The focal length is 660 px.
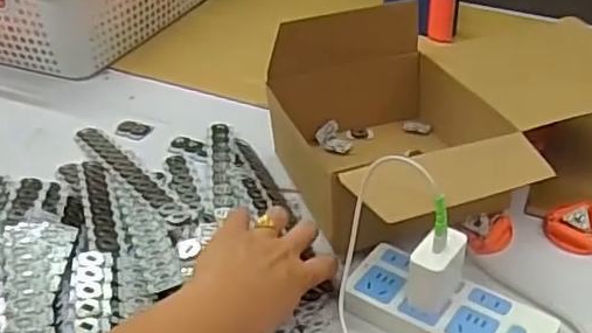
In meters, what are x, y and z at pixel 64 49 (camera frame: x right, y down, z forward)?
(-0.282, -0.143, 0.873)

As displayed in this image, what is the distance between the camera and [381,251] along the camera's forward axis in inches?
22.41

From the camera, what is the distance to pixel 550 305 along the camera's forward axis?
0.548 m

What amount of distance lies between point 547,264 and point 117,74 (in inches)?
23.84

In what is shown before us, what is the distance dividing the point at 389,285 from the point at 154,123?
392 mm

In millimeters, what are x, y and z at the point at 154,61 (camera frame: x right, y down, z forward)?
(-192, -144, 958)

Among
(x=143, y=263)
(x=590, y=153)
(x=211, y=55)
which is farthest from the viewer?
(x=211, y=55)

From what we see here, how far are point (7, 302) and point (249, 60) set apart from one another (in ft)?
1.801

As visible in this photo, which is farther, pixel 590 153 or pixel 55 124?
pixel 55 124

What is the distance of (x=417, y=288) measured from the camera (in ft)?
1.664

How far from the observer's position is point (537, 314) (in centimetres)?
49.7

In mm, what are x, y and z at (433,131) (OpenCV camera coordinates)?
(161, -40, 753)

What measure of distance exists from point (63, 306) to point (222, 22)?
0.640m

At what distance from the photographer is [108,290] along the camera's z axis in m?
0.537

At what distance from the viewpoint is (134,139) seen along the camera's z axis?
30.52 inches

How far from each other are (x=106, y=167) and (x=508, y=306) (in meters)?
0.429

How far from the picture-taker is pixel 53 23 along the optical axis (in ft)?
2.806

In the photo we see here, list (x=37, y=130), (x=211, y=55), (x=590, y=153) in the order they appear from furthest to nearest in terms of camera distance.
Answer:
1. (x=211, y=55)
2. (x=37, y=130)
3. (x=590, y=153)

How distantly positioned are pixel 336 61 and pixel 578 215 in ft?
0.987

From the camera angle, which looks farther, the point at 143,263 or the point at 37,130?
the point at 37,130

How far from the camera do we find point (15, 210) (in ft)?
2.061

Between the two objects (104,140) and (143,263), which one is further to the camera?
(104,140)

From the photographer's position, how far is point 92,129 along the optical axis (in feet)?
2.606
